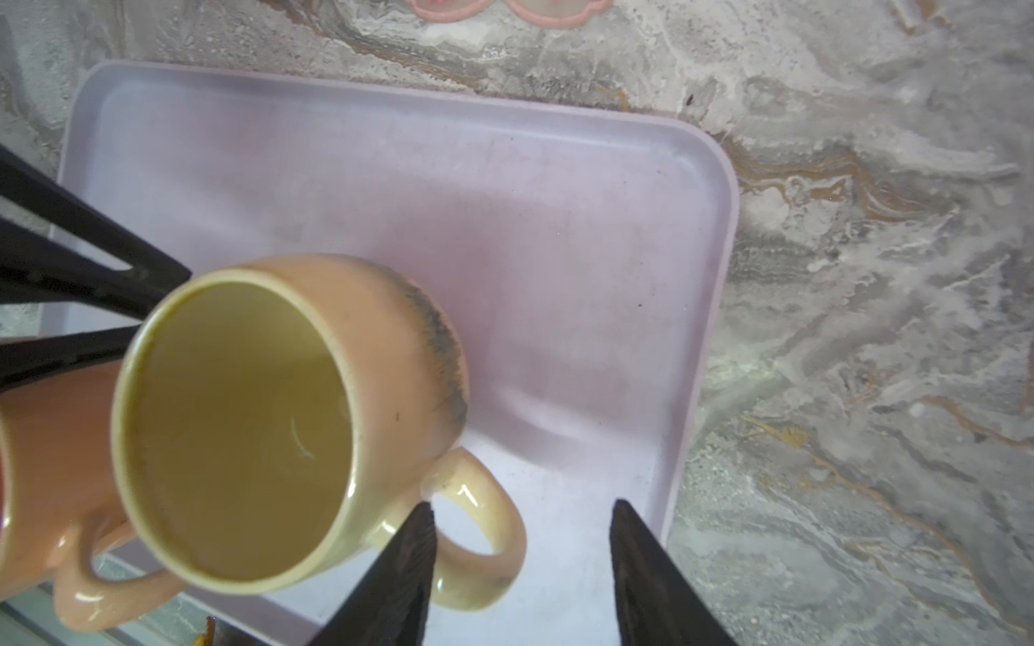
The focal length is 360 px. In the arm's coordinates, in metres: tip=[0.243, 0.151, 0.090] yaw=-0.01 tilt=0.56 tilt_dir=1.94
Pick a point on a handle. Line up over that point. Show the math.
Handle: pixel (95, 604)
Spot straight below the gripper: (553, 438)
Gap right in the image: about -0.142 m
Gap up in the image: about -0.035 m
Image right, in the arm's axes = (cos(yaw), sin(yaw)) = (cos(-0.01), sin(-0.01)) = (1.000, -0.010)
Image up, in the arm's axes = (-sin(yaw), cos(yaw)) = (0.010, 1.000)
Move = gap right * image right + gap up * image up = -0.142 * (1.000, -0.010) + (-0.035) * (0.010, 1.000) = (-0.142, -0.034) m
Target = tip + move = (0.243, 0.151) + (-0.142, -0.034) = (0.101, 0.117) m
Distance to move = sqrt((-0.142)^2 + (-0.034)^2) = 0.146 m
Lined up before the move (within 0.02 m)? 0.146 >= 0.02, so no
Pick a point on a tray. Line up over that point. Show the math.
Tray: pixel (554, 216)
Spot straight below the gripper: (553, 438)
Gap right in the image: about 0.002 m
Gap up in the image: about 0.097 m
Image right, in the arm's axes = (cos(yaw), sin(yaw)) = (cos(-0.01), sin(-0.01)) = (1.000, -0.010)
Image up, in the arm's axes = (-sin(yaw), cos(yaw)) = (0.010, 1.000)
Move = gap right * image right + gap up * image up = 0.002 * (1.000, -0.010) + 0.097 * (0.010, 1.000) = (0.003, 0.097) m
Target = tip + move = (0.243, 0.151) + (0.003, 0.097) = (0.246, 0.248) m
Distance to move = sqrt(0.003^2 + 0.097^2) = 0.097 m
Lined up before the move (within 0.02 m)? 0.097 >= 0.02, so no
